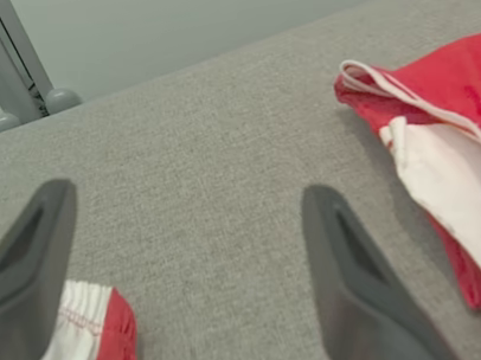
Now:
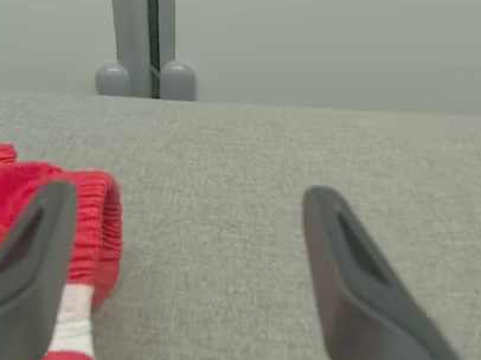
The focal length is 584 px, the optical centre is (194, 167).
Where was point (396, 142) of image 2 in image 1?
[205, 81]
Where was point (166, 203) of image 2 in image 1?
[10, 207]
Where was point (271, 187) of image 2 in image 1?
[97, 159]
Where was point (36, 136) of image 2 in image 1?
out of view
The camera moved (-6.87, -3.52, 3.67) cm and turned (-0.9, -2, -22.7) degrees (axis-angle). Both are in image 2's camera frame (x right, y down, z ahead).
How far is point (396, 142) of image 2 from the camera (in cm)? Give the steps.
Match in image 1: (205, 81)
Lens distortion: small
Without the rotation = (205, 81) rotated by (0.9, 2, 22.7) degrees = (259, 87)
Disparity in x = 259 - 396 = -137 px
Pixels from centre = 259 - 194 = 65 px
Depth = (focal length * move right - pixels from centre * move ahead) / disparity = (584 * (-6.87) - 65 * 3.67) / (-137) = (-4012.08 - 238.55) / (-137) = -4250.63 / (-137) = 31.0 cm
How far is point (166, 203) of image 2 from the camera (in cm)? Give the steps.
Match in image 1: (10, 207)
Lens distortion: small
Without the rotation = (10, 207) rotated by (0.9, 2, 22.7) degrees = (32, 128)
Disparity in x = 32 - 166 = -134 px
Pixels from centre = 32 - 194 = -162 px
Depth = (focal length * move right - pixels from centre * move ahead) / disparity = (584 * (-6.87) - (-162) * 3.67) / (-134) = (-4012.08 - (-594.54)) / (-134) = -3417.54 / (-134) = 25.5 cm
